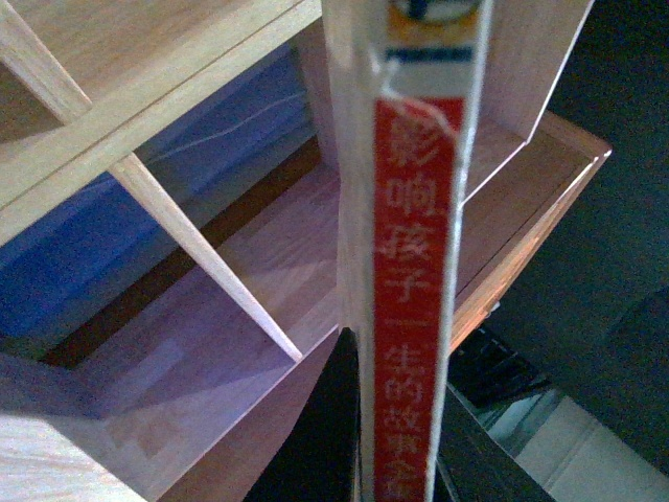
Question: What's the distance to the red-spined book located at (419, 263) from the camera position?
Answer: about 0.05 m

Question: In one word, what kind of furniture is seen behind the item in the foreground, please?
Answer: Shelf

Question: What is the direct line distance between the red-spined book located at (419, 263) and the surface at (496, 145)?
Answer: about 0.95 m

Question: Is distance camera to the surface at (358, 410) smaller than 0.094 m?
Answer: yes

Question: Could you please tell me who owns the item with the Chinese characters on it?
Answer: I'm sorry, but the photo doesn't show who owns it.

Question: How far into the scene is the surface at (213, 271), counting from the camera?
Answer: about 0.37 m

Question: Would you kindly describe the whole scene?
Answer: A book with a red spine panel bearing pale Chinese characters stands upright in the foreground, with dark gripper parts near its lower end. Behind it is a light wooden shelving unit with several compartments, appearing tilted in the view. The right side of the background is mostly dark.

